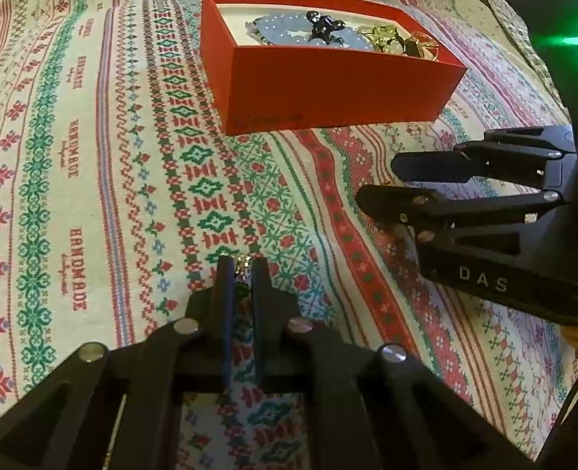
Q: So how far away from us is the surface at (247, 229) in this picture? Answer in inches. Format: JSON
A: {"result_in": 5.5}
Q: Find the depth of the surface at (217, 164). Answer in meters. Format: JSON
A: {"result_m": 0.148}
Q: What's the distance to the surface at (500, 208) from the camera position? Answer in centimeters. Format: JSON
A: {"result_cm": 10.0}
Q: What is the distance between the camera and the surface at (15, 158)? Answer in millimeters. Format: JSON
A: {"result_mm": 118}
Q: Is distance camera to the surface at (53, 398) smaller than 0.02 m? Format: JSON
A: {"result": false}
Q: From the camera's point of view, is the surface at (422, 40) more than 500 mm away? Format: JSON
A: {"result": false}
